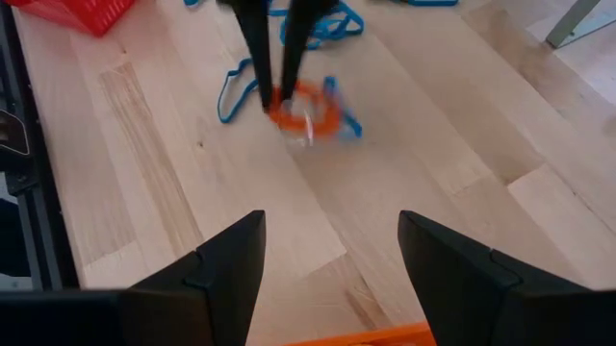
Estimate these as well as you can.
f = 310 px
Question: Tell me the distance between the spot at pixel [193, 43] and the spot at pixel [346, 42]. I need it in cm.
Answer: 15.8 centimetres

Question: I want to know how far the spot at pixel [193, 43] is from the camera. I need it in cm.
Answer: 32.1 centimetres

Question: i need the depth for the spot at pixel [258, 131]
I need it in cm.
Answer: 27.9 centimetres

Question: Give me the range from the camera to the spot at pixel [346, 42]. I need it in cm.
Answer: 31.7 centimetres

Question: Which is the more distant of the spot at pixel [164, 45] and the spot at pixel [268, 65]?
Answer: The spot at pixel [164, 45]

Question: Which lies at the greater depth: the spot at pixel [360, 321] or the spot at pixel [111, 64]?
Answer: The spot at pixel [111, 64]

